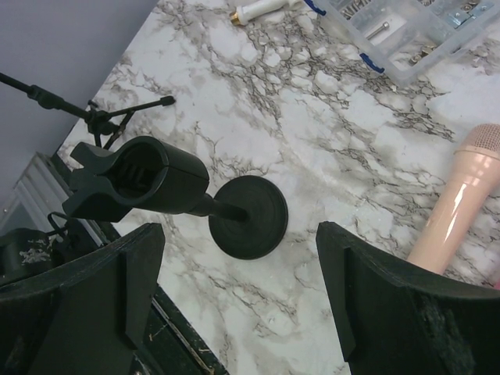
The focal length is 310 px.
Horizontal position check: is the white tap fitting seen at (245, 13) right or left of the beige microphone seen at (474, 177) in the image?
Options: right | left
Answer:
left
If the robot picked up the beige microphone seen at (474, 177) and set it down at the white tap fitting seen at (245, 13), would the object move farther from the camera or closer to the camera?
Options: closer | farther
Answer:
farther
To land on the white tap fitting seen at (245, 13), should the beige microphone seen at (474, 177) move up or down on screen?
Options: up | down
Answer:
up
